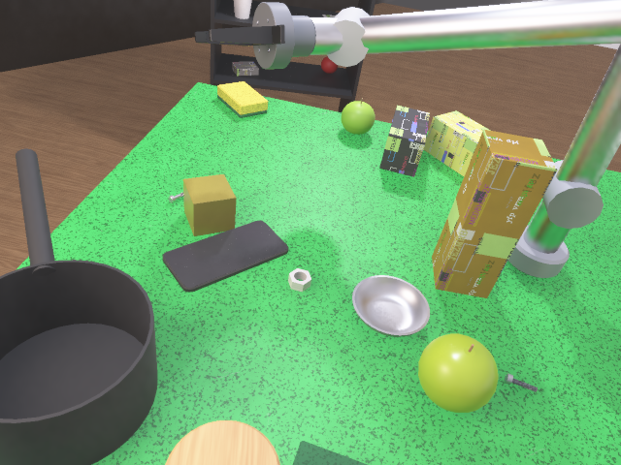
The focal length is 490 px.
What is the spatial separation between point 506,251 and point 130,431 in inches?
18.20

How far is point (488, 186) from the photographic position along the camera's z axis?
1.784 feet

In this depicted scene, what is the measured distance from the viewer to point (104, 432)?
1.336ft

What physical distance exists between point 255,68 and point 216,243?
137.1 cm

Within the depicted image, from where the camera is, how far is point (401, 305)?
24.25 inches

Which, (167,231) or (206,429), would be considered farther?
(167,231)

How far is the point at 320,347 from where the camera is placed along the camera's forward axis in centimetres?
55.5

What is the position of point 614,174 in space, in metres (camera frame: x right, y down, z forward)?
(0.611, -0.116, 0.976)

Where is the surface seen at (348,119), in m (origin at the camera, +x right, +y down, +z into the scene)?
(0.073, -0.214, 0.921)

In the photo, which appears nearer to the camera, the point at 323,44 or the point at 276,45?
the point at 276,45

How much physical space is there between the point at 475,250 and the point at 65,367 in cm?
47.9

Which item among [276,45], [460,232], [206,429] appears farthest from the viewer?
[276,45]

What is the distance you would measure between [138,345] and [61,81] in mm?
2514

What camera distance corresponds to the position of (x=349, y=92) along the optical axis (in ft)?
6.148

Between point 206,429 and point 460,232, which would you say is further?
point 460,232

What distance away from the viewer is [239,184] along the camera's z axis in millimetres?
775

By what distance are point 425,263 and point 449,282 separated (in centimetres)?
5.7

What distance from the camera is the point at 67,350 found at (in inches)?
19.81

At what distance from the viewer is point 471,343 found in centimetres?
49.5

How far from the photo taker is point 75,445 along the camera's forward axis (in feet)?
1.291

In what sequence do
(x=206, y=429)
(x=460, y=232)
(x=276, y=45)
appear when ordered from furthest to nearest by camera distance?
(x=276, y=45) → (x=460, y=232) → (x=206, y=429)

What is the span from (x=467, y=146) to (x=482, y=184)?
0.345 metres

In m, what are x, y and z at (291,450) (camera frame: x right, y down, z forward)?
(-0.018, 0.207, 0.459)
